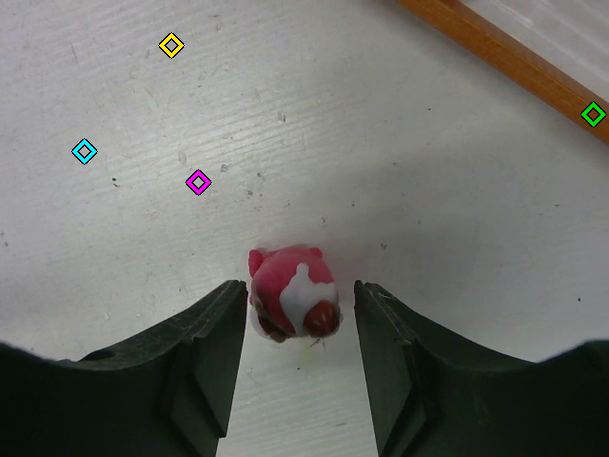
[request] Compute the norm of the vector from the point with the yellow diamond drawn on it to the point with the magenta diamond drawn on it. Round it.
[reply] The segment joining the point with the yellow diamond drawn on it and the point with the magenta diamond drawn on it has a length of 6 centimetres.
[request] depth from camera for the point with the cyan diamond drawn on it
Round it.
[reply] The range from the camera to the point with the cyan diamond drawn on it is 18 centimetres.
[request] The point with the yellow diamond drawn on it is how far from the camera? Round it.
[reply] The point with the yellow diamond drawn on it sits 17 centimetres from the camera.
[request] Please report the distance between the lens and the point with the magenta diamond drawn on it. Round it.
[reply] In camera coordinates, the point with the magenta diamond drawn on it has a depth of 18 centimetres.
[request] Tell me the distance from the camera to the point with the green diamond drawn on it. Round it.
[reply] The point with the green diamond drawn on it is at a depth of 15 centimetres.
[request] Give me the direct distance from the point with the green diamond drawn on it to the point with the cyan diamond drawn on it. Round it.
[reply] The point with the green diamond drawn on it and the point with the cyan diamond drawn on it are 23 centimetres apart.
